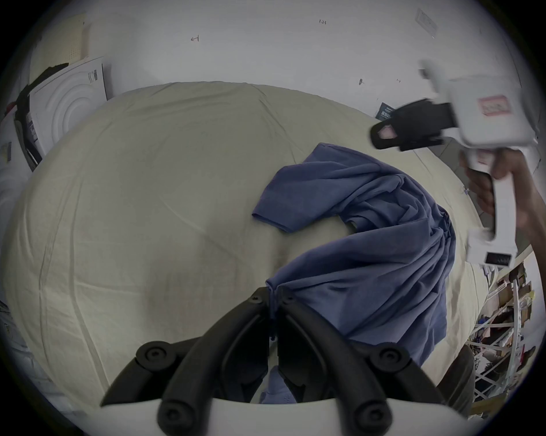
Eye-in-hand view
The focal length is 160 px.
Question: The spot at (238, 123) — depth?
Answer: 0.289 meters

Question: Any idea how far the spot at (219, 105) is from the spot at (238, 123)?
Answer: 0.128 meters

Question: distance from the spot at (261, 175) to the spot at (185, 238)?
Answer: 0.123 meters

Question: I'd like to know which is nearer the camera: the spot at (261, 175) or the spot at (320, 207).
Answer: The spot at (320, 207)

